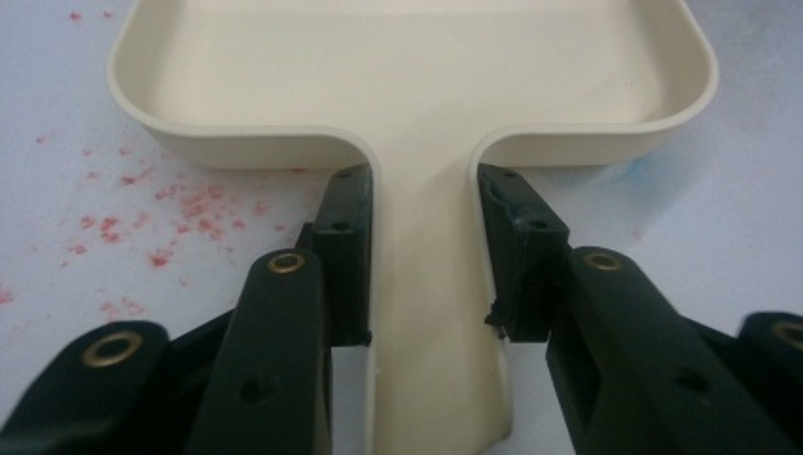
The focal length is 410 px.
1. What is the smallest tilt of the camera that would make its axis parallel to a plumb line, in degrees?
19
